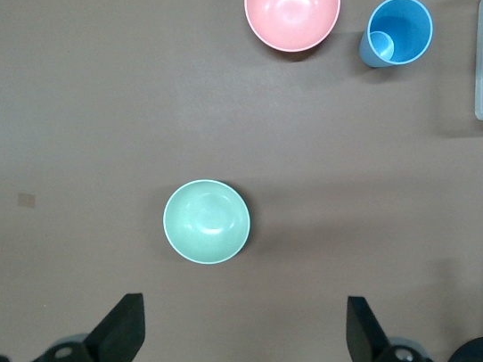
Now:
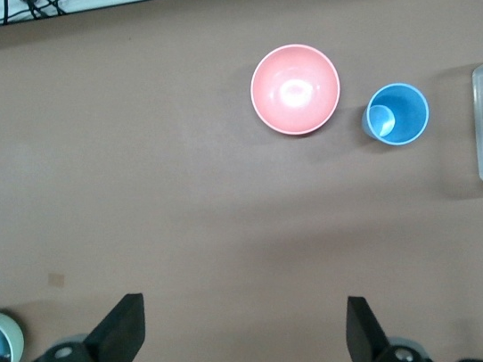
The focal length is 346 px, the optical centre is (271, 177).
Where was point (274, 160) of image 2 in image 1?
[264, 82]
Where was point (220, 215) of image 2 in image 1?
[205, 138]
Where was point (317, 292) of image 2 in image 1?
[301, 225]
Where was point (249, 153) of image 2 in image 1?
[238, 74]
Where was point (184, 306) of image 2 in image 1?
[163, 232]
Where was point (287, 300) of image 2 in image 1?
[269, 232]
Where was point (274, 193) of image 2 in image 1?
[262, 118]
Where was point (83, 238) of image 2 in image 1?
[56, 156]
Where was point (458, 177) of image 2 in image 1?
[454, 114]
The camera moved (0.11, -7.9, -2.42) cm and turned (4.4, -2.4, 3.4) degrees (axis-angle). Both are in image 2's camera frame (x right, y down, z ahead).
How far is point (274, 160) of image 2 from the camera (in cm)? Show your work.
Match in image 1: (264, 82)
Lens distortion: small
With the camera's turn undone = (264, 82) rotated by (-4.4, 2.4, -3.4) degrees = (274, 110)
Parallax in y = 110 - 160 = -50 px
Pixels from centre = 110 - 177 = -67 px
Depth = (focal length × move down - pixels from centre × move ahead) / parallax = (346 × (-7.9) - (-67) × (-2.42)) / (-50) = (-2733.4 - 162.14) / (-50) = -2895.54 / (-50) = 57.9 cm
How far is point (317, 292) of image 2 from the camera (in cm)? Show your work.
Match in image 1: (301, 225)
Lens distortion: small
With the camera's turn undone = (301, 225) rotated by (-4.4, 2.4, -3.4) degrees = (320, 250)
Parallax in y = 250 - 292 = -42 px
Pixels from centre = 250 - 177 = 73 px
Depth = (focal length × move down - pixels from centre × move ahead) / parallax = (346 × (-7.9) - 73 × (-2.42)) / (-42) = (-2733.4 - (-176.66)) / (-42) = -2556.74 / (-42) = 60.9 cm
